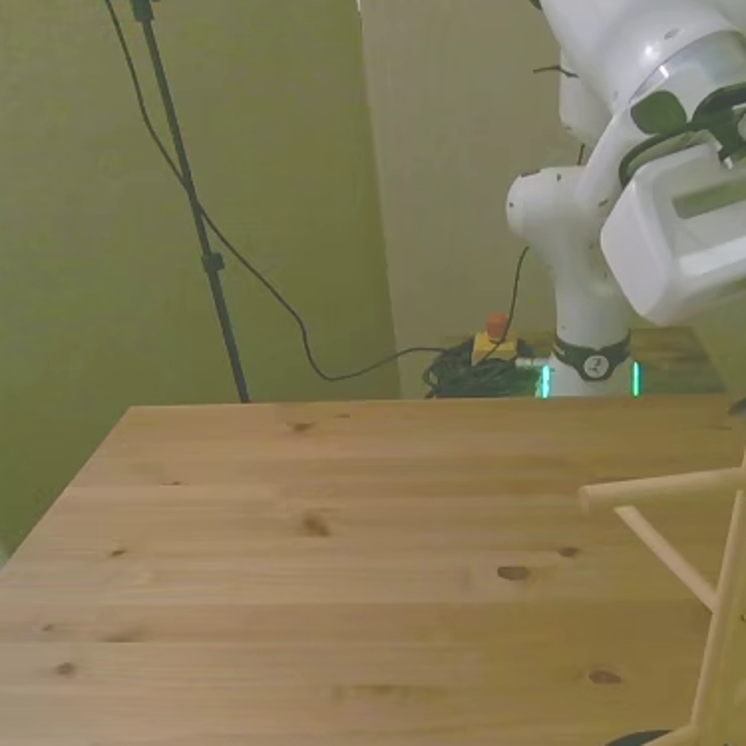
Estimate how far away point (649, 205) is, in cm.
40.3
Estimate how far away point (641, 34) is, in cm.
44.2
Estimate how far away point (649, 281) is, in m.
0.400
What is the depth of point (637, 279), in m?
0.408
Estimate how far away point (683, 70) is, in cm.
42.3
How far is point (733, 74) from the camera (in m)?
0.423
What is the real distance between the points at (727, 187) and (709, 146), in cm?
2.7
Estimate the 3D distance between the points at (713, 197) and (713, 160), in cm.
2.5
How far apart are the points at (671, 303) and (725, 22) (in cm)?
16.3
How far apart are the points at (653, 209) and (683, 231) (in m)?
0.019
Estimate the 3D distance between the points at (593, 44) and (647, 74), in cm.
4.5
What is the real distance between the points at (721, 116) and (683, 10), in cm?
6.7
